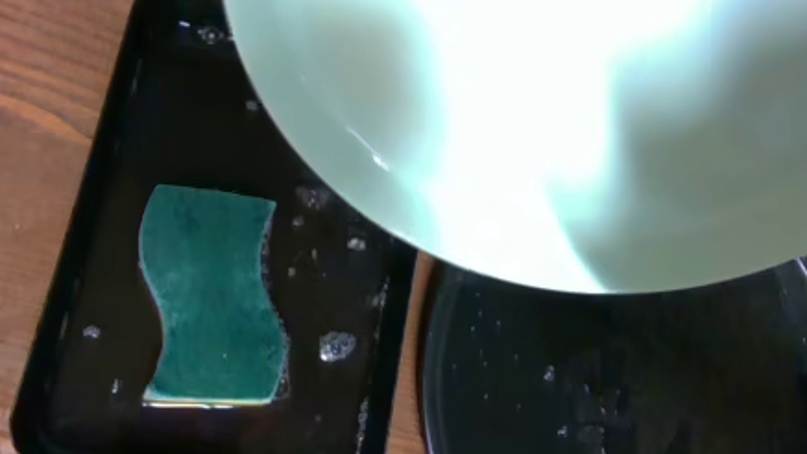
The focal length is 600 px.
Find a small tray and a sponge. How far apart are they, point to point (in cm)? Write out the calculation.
Small tray: at (316, 438), depth ≈ 35.1 cm
Sponge: at (207, 292), depth ≈ 32.5 cm
Gap in the image plane ≈ 10.3 cm
Depth gap = 35.1 - 32.5 = 2.6 cm
Straight-line distance = √(gap in the image plane² + depth gap²) = √(10.3² + 2.6²) = 10.6 cm
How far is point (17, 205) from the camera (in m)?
0.33
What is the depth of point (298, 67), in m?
0.18
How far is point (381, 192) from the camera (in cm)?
19.5
